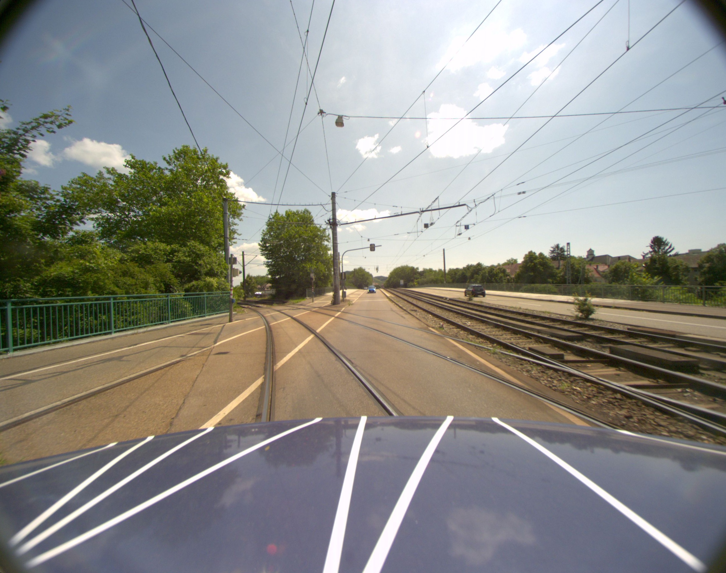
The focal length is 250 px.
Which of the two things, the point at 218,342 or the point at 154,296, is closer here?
the point at 218,342

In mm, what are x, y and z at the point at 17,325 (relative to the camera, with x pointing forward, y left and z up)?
(6987, 9509, -985)

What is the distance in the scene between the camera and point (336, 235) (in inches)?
935

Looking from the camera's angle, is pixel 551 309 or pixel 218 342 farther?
pixel 551 309

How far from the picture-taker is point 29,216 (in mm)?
5956

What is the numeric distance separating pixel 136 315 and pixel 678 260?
114 metres

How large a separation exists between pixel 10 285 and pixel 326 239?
35201 mm

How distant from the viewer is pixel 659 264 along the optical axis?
6334cm

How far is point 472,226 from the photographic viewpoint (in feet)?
59.7

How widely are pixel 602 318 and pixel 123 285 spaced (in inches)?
839

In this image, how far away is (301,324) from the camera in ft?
39.7

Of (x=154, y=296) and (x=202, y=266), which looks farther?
(x=202, y=266)

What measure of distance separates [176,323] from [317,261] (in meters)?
26.1

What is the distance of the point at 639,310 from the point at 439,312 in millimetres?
11866

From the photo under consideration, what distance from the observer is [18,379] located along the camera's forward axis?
199 inches

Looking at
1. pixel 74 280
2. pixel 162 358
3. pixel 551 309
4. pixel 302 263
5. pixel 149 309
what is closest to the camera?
pixel 162 358

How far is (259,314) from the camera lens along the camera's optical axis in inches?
714

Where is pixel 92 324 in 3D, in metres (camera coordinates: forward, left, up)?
(9.13, 9.76, -1.25)

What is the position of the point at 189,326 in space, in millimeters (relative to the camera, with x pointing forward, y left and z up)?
(11859, 8156, -1744)

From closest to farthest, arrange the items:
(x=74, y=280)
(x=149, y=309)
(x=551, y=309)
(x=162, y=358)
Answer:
(x=162, y=358)
(x=74, y=280)
(x=149, y=309)
(x=551, y=309)

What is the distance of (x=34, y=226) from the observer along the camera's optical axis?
6534 mm

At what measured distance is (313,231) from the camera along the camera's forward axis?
1653 inches

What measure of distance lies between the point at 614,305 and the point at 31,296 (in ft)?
94.6
